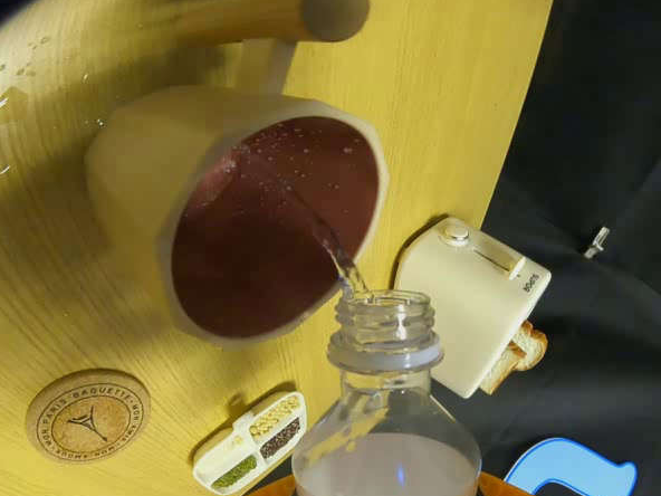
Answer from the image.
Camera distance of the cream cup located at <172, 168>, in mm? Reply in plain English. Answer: Seen from the camera, the cream cup located at <172, 168> lies at a depth of 67 mm.
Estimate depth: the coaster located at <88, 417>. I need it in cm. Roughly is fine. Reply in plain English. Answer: The distance from the camera to the coaster located at <88, 417> is 17 cm.
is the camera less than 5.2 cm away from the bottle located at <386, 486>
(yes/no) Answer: no
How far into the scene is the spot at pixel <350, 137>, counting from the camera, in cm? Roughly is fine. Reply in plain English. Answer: The z-distance from the camera to the spot at pixel <350, 137> is 10 cm.
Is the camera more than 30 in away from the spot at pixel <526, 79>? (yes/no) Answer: no
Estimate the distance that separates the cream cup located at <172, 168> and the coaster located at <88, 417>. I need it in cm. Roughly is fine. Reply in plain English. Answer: Measured point to point, the cream cup located at <172, 168> and the coaster located at <88, 417> are 20 cm apart.
